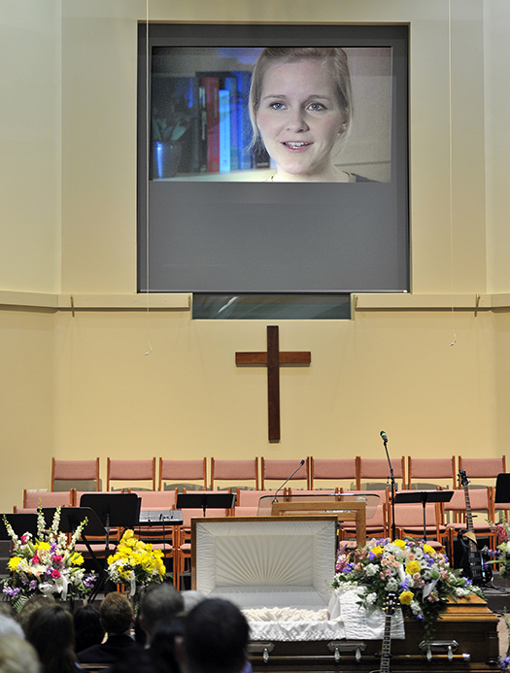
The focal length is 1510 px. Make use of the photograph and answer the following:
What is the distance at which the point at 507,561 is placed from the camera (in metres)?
8.86

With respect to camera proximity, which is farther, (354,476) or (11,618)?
(354,476)

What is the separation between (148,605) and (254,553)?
150 inches

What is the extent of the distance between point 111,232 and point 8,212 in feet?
5.52

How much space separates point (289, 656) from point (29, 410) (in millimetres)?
11409

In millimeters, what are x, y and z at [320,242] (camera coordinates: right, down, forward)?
(881, -1276, 20391)

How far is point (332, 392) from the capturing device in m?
19.5

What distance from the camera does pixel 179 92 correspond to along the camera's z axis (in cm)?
2041

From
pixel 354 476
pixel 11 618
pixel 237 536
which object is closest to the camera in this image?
pixel 11 618

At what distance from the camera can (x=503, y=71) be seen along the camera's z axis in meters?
20.0

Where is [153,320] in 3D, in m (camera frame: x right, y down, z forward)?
(-1.33, -0.20, 19.61)

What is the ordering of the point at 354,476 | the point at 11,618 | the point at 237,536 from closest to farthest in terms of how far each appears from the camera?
the point at 11,618 < the point at 237,536 < the point at 354,476

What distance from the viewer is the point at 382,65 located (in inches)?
808

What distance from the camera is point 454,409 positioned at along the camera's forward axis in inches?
769

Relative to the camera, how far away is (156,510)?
1461 cm

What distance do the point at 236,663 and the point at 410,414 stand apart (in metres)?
16.1

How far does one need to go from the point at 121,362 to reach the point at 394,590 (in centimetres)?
1227

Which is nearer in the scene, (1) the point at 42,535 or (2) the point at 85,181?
(1) the point at 42,535

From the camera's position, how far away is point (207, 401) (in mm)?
19453

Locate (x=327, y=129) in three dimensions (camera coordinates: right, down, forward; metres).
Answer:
(0.99, -2.82, 20.56)

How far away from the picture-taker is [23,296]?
18469 millimetres

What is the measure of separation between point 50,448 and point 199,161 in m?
4.46

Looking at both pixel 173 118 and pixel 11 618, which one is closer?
pixel 11 618
